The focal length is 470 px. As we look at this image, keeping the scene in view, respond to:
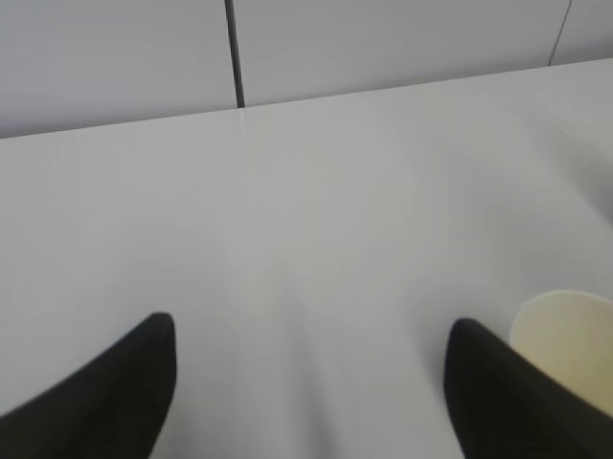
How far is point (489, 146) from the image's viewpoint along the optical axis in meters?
0.456

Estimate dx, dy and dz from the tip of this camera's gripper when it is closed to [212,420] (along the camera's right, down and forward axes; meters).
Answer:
(-0.053, 0.080, 0.135)

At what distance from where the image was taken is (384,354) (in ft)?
0.944

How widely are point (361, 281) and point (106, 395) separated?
258 millimetres

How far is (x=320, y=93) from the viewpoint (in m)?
0.528

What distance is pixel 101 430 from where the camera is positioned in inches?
3.14

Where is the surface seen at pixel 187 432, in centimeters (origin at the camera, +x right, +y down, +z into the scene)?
(-6.3, 11.6, 25.1)

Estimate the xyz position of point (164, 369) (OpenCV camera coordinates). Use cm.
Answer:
(-3.3, 3.6, 11.0)

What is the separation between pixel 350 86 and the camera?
1.749 ft

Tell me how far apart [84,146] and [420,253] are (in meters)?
0.318

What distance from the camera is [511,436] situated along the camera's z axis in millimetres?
87

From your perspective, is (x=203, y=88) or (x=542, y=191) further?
(x=203, y=88)

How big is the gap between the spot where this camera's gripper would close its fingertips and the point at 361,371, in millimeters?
173

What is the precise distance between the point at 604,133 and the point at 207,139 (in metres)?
0.396

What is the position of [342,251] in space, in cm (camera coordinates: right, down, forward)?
(2.7, 2.8, 35.0)

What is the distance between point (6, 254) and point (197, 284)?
0.465 feet

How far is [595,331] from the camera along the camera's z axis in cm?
21.9

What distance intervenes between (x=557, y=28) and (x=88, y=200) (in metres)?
0.543

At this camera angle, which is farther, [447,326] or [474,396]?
[447,326]

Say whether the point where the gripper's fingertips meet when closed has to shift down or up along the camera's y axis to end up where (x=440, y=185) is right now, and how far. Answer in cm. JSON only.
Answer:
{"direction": "up", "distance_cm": 5.6}

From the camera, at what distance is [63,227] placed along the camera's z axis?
1.185 ft

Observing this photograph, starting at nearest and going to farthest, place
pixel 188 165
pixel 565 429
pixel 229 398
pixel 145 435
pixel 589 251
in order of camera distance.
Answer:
pixel 565 429 < pixel 145 435 < pixel 229 398 < pixel 589 251 < pixel 188 165

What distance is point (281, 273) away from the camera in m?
0.333

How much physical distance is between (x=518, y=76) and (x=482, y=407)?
0.553 meters

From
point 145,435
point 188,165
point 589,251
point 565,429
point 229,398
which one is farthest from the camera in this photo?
point 188,165

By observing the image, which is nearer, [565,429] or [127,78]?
[565,429]

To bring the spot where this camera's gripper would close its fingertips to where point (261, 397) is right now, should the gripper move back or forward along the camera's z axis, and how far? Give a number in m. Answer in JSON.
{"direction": "forward", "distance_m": 0.146}
